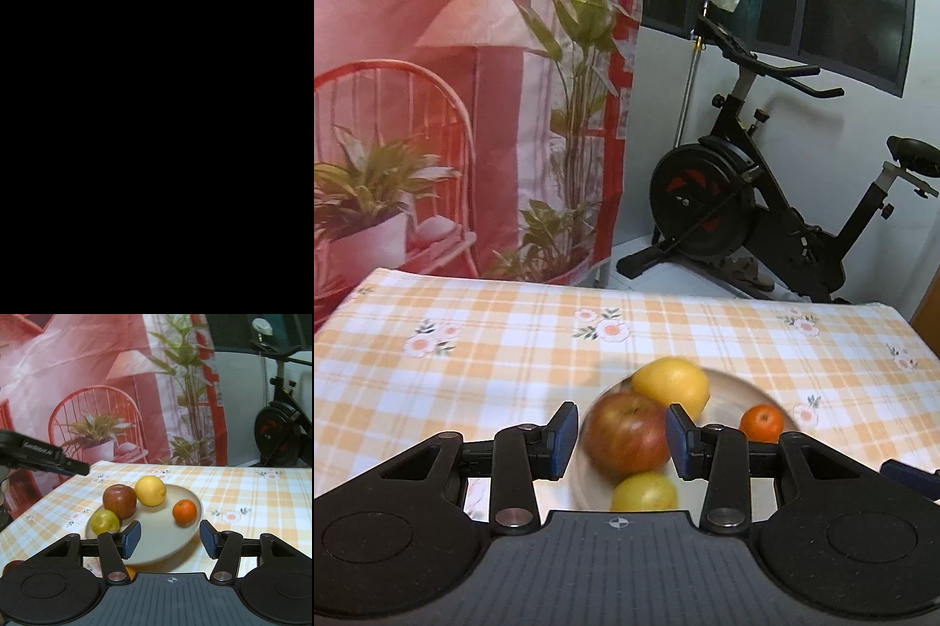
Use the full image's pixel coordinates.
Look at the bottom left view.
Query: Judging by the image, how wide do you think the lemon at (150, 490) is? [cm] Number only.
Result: 5.5
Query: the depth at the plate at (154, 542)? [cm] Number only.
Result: 25.4
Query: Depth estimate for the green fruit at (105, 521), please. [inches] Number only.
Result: 10.2
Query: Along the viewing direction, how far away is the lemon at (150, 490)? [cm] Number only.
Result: 31.1
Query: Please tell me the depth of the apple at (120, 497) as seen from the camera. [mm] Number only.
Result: 289
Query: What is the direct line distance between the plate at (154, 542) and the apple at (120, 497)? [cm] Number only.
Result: 9.4
